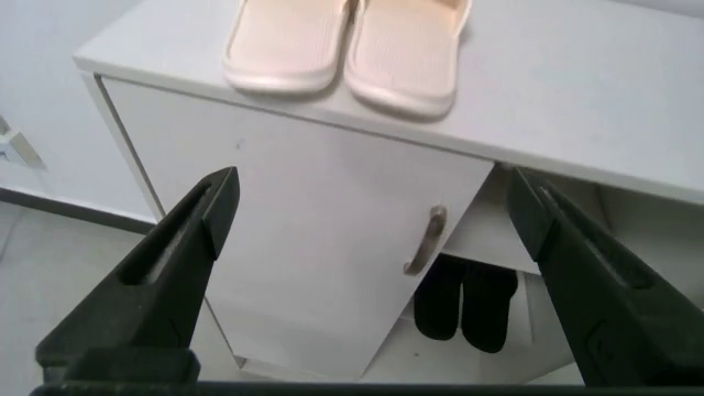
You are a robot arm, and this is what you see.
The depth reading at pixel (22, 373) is 69 centimetres.
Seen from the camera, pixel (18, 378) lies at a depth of 69 centimetres.
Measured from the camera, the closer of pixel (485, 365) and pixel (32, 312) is pixel (485, 365).
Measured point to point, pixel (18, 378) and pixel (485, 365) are 89 centimetres apart.
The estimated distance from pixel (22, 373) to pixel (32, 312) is 12 centimetres.
